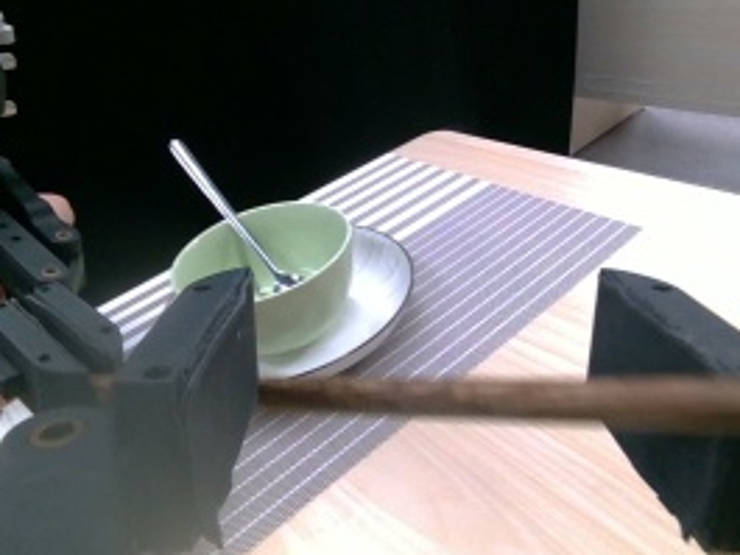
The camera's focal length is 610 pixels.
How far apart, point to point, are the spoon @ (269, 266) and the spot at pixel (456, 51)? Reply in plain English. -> Measured point to point, the spoon @ (269, 266) and the spot at pixel (456, 51) are 1.36 m apart.
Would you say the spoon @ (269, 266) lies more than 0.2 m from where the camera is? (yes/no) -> Yes
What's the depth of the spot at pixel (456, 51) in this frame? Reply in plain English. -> Measured from the camera, the spot at pixel (456, 51) is 1.61 m away.
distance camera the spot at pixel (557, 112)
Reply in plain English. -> Relative to the camera, the spot at pixel (557, 112) sits at a depth of 1.48 m.
